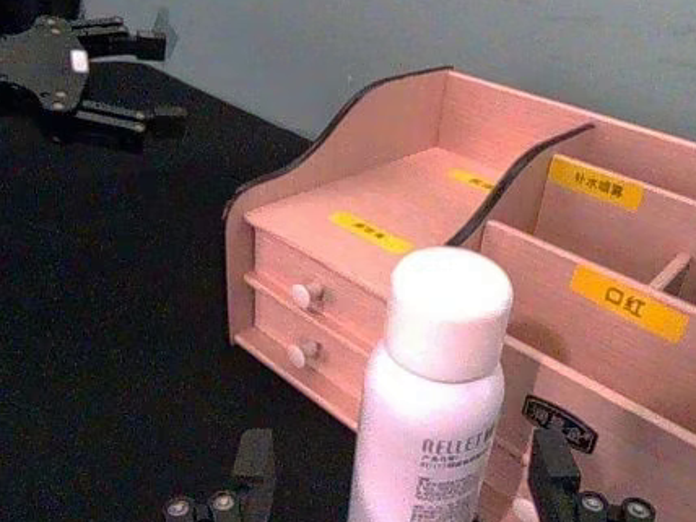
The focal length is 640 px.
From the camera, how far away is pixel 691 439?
0.685 ft

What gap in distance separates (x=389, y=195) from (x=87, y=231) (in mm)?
240

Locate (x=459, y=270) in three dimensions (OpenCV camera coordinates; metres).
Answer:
(0.032, 0.003, 0.182)

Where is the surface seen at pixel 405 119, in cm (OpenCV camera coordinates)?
(3.8, -9.1, 41.0)

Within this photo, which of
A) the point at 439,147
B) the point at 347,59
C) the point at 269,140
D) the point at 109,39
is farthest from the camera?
the point at 269,140

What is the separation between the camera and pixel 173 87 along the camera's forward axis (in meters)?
0.79

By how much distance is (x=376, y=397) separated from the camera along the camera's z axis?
19.1 centimetres

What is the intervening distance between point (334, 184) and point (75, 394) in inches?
7.02

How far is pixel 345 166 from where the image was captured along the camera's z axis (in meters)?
0.38

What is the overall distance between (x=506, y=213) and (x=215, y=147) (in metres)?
0.39

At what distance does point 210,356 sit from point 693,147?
28.7 cm

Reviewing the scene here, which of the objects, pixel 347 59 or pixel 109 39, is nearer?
pixel 109 39

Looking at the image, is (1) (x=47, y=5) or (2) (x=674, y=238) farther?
(1) (x=47, y=5)

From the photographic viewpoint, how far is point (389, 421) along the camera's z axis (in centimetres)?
18.9

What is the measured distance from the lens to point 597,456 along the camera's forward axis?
0.771 ft

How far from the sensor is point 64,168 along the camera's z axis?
22.36 inches

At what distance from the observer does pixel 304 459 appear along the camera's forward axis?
30.8 cm

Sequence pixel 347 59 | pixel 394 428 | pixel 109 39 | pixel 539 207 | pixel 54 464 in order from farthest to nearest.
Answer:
pixel 347 59, pixel 109 39, pixel 539 207, pixel 54 464, pixel 394 428

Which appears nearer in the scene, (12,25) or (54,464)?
(54,464)

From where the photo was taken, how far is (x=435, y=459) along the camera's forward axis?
18.8cm

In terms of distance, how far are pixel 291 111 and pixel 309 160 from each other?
0.35 m

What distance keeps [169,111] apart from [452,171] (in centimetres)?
17.8

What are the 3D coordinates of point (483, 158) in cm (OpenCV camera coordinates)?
(9.1, -6.9, 42.4)
